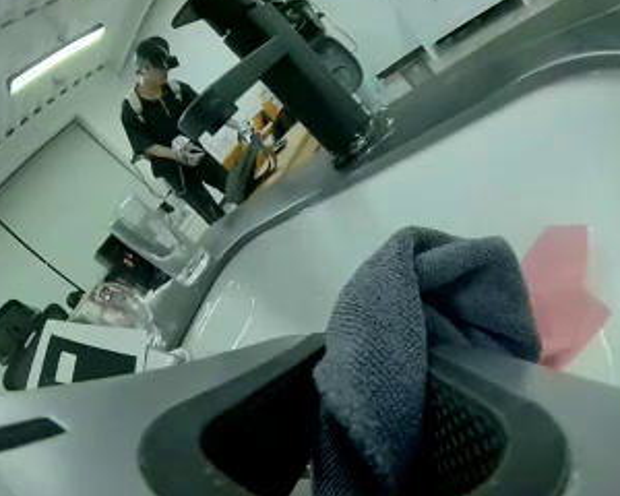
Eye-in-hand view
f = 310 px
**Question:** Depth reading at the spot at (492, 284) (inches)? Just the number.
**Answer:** 3.0

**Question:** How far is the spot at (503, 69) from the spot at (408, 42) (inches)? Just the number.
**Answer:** 129.7

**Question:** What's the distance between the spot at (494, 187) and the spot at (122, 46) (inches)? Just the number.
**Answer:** 198.2

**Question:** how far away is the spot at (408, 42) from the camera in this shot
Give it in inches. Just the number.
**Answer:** 104.8

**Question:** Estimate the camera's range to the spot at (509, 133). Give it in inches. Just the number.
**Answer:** 6.2

